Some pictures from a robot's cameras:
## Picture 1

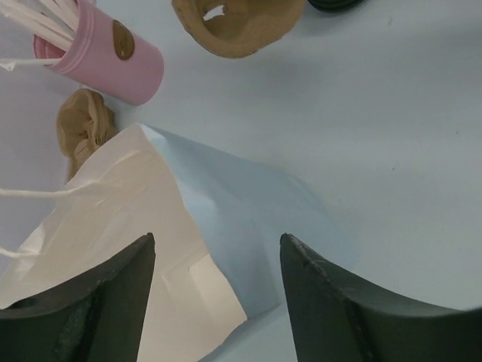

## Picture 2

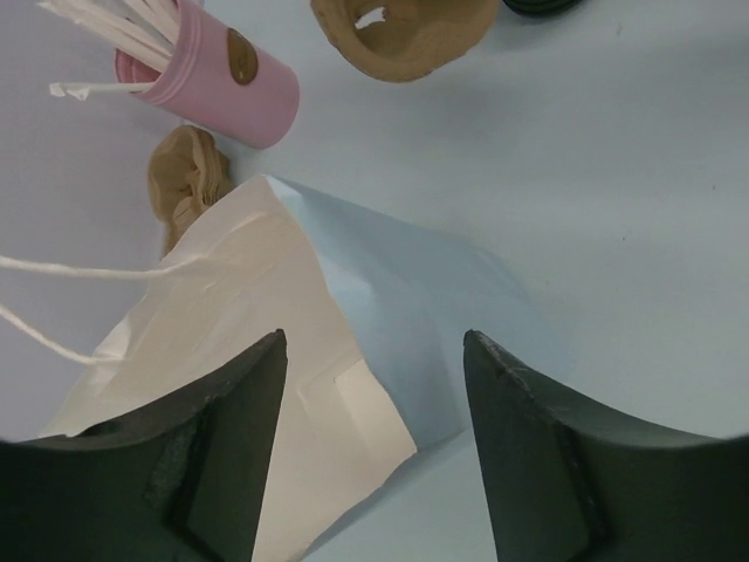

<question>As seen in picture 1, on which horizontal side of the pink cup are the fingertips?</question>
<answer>right</answer>
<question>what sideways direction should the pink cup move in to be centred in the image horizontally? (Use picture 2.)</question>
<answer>right</answer>
